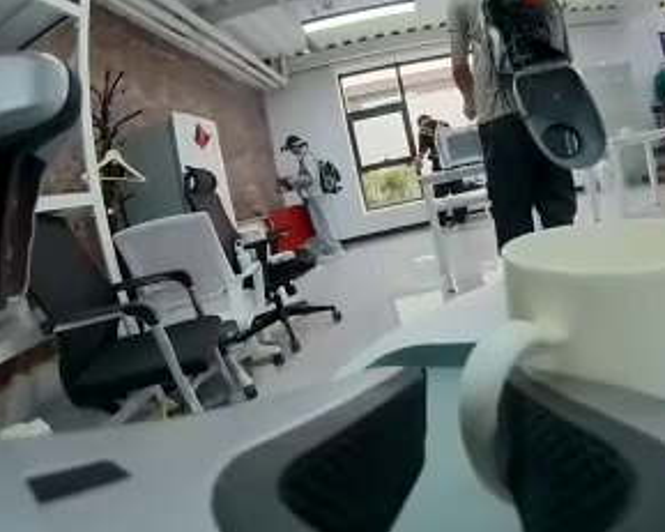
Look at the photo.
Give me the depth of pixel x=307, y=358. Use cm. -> Close to 197.4 cm.
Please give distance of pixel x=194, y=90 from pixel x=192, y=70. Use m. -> 0.235 m or so.
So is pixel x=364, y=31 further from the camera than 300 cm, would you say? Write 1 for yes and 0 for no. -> 1
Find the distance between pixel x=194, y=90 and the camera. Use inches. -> 133.1 in.
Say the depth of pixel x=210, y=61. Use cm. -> Roughly 361.5 cm.
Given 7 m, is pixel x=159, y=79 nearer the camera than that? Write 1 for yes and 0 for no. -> 1
